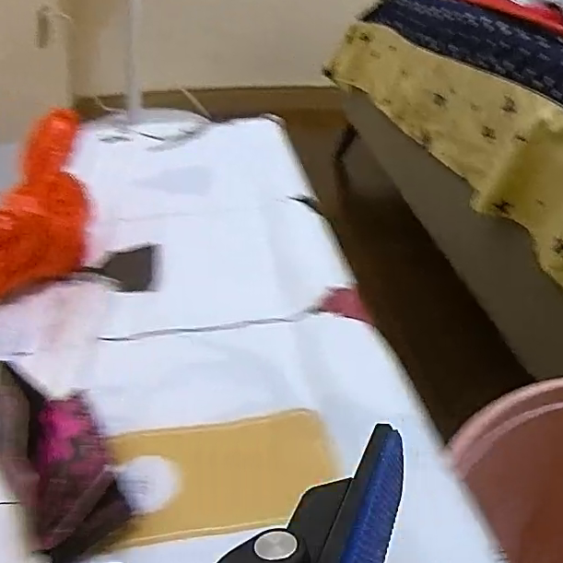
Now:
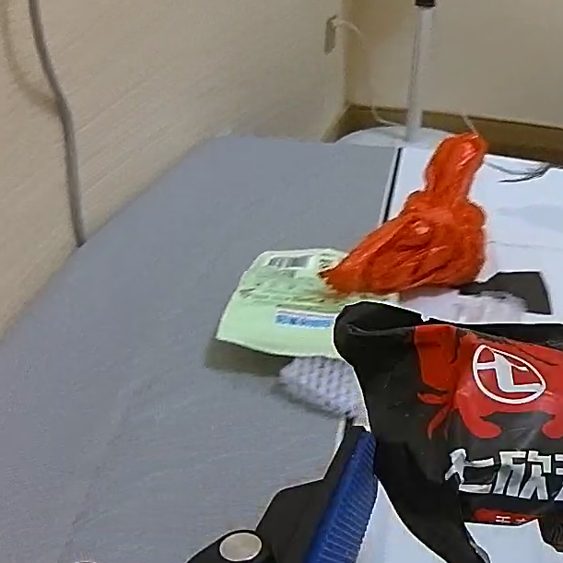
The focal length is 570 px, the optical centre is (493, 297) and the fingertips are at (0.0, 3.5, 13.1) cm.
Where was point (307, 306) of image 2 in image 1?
out of view
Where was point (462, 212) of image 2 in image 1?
[55, 195]
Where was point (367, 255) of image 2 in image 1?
out of view
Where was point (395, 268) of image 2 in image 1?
out of view
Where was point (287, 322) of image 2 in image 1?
out of view
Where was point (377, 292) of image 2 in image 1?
out of view
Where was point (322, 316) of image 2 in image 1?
out of view
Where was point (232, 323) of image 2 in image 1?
out of view
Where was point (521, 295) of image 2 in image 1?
[116, 274]
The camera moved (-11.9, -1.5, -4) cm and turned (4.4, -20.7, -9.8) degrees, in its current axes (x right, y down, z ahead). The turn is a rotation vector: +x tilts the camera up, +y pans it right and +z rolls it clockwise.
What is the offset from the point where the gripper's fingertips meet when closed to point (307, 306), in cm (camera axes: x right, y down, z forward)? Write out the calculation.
Same point in image 1: out of view, so can't triangulate
Depth ≈ 30.8 cm
Right of the camera ≈ -10.5 cm
Down from the camera ≈ 0.5 cm
Offset = (right, down, depth) − fingertips = (-10.5, 0.5, 30.8) − (0.0, 3.5, 13.1) = (-10.5, -3.0, 17.7) cm
Between the fingers? no
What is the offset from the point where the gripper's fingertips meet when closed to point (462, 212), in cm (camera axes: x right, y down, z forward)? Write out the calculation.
Same point in image 1: (55, 195)
Lens distortion: too large to triangulate
Depth ≈ 38.2 cm
Right of the camera = (x − centre x) × depth / focal length = (462 − 493) × 38.2 / 570 = -2.1 cm
Down from the camera = (y − centre y) × depth / focal length = (212 − 297) × 38.2 / 570 = -5.7 cm
Offset = (right, down, depth) − fingertips = (-2.1, -5.7, 38.2) − (0.0, 3.5, 13.1) = (-2.1, -9.2, 25.1) cm
Between the fingers? no
